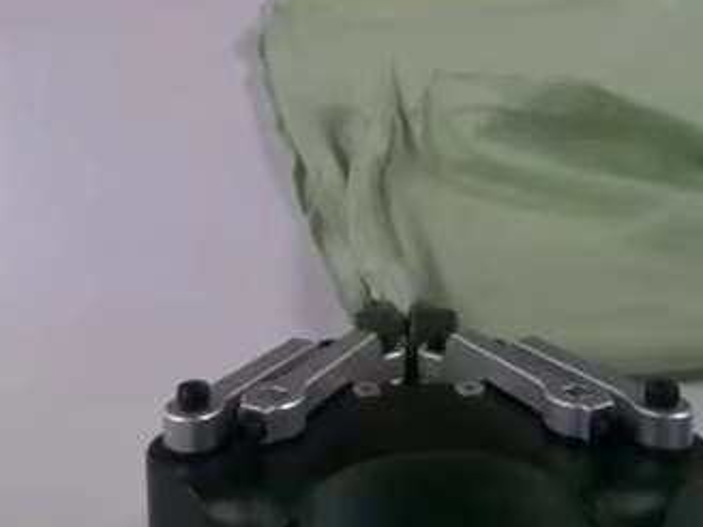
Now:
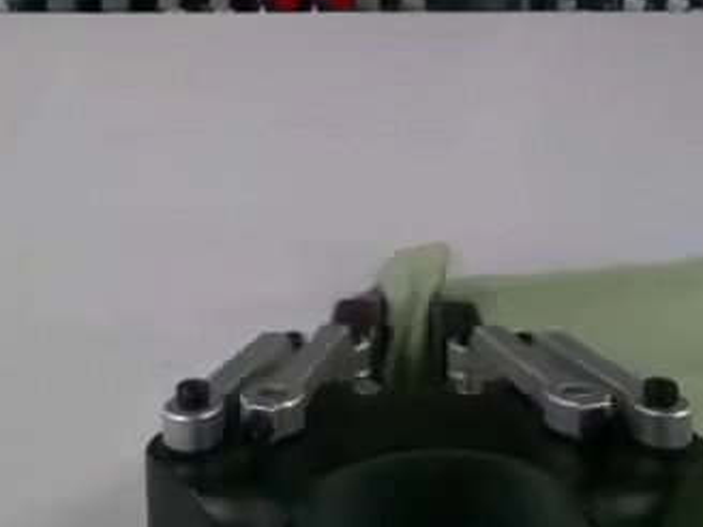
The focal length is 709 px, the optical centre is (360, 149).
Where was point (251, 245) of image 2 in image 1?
[223, 54]
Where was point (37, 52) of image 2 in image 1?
out of view
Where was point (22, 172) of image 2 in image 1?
[87, 27]
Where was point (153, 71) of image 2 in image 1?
out of view
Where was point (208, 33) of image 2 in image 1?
out of view
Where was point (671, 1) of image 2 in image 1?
out of view
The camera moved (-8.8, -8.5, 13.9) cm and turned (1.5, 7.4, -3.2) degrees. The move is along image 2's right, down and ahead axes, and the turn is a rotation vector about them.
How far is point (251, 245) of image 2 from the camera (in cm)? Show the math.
Same point in image 1: (223, 54)
Lens distortion: small
Corrected for the turn = (223, 54) rotated by (-1.5, -7.4, 3.2) degrees = (131, 60)
Disparity in y = 60 - 245 = -185 px
Pixels from centre = 60 - 149 = -89 px
Depth = (focal length * move down - pixels from centre * move ahead) / disparity = (709 * (-8.5) - (-89) * 13.9) / (-185) = (-6026.5 - (-1237.1)) / (-185) = -4789.4 / (-185) = 25.9 cm
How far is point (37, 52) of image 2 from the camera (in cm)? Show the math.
Same point in image 1: out of view, so can't triangulate
Depth ≈ 36.4 cm
